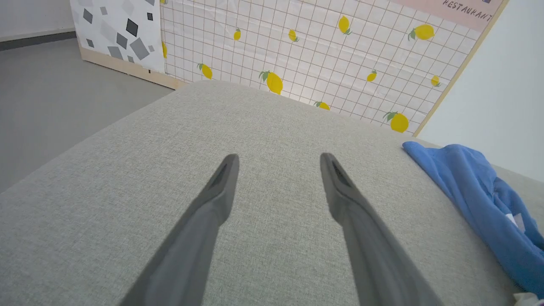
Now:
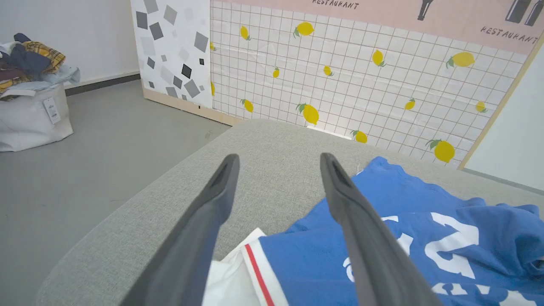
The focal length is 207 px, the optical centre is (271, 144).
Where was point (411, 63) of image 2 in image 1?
[376, 32]
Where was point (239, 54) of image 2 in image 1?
[194, 10]
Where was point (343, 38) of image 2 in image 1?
[309, 1]
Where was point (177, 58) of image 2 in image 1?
[120, 12]
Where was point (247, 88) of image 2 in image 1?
[205, 50]
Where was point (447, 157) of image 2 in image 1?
[401, 129]
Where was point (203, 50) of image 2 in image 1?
[151, 2]
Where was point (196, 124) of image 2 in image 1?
[147, 91]
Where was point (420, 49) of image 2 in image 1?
[386, 18]
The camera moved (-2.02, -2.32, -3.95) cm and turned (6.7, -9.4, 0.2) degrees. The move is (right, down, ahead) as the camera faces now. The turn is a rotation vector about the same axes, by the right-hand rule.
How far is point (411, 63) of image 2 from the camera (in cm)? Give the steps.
In image 1: (376, 32)
Lens distortion: small
With the camera's turn undone = (376, 32) rotated by (-6.7, 9.4, -0.2) degrees = (415, 52)
Shift in y = 52 - 63 = -11 px
Pixels from centre = 52 - 144 = -92 px
Depth = (focal length * move down - pixels from centre * move ahead) / shift = (207 * (-2.32) - (-92) * (-3.95)) / (-11) = (-480.24 - 363.4) / (-11) = -843.64 / (-11) = 76.7 cm
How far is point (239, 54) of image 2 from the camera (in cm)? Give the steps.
In image 1: (194, 10)
Lens distortion: small
With the camera's turn undone = (194, 10) rotated by (-6.7, 9.4, -0.2) degrees = (234, 47)
Shift in y = 47 - 54 = -7 px, too small to triangulate
Depth by eye ~ 99.5 cm
